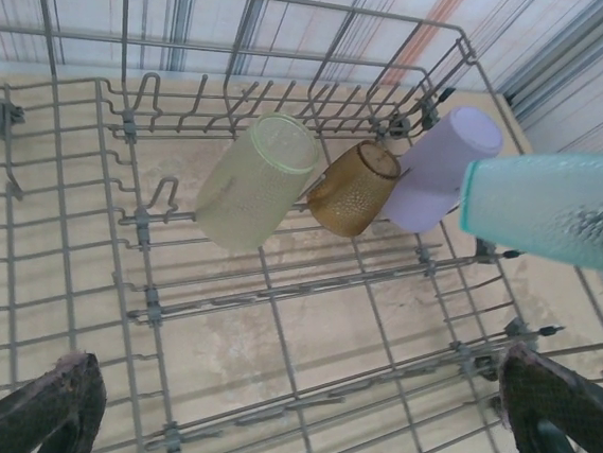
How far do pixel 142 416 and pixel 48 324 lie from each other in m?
0.112

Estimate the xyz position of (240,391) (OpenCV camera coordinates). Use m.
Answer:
(-0.057, 0.153, 0.380)

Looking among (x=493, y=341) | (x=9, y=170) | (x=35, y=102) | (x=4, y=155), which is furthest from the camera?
(x=493, y=341)

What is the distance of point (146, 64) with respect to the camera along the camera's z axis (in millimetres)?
507

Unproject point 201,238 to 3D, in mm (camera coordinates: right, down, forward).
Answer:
(-104, 12, 430)

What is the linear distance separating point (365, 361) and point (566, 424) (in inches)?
15.25

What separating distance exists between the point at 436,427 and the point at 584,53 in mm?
654

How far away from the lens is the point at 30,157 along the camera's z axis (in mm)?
394

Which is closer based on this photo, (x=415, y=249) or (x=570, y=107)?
(x=415, y=249)

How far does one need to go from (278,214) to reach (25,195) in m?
0.243

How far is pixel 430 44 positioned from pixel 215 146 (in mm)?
379

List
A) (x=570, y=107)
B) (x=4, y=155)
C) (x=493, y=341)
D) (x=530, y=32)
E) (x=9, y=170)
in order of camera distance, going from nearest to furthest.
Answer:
(x=9, y=170), (x=4, y=155), (x=493, y=341), (x=530, y=32), (x=570, y=107)

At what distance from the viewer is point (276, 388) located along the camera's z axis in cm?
39.4

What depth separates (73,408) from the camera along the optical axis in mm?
82

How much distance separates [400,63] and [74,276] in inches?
21.51

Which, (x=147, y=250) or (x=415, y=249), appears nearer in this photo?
(x=147, y=250)

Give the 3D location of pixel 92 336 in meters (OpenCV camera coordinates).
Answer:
(-0.181, 0.096, 0.353)

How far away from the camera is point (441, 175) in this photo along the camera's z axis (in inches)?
16.15

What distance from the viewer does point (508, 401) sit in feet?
0.288

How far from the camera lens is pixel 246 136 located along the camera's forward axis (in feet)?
1.024

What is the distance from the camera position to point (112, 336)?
35.8cm

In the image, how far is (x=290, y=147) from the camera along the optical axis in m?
0.318

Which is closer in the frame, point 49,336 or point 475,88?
point 49,336
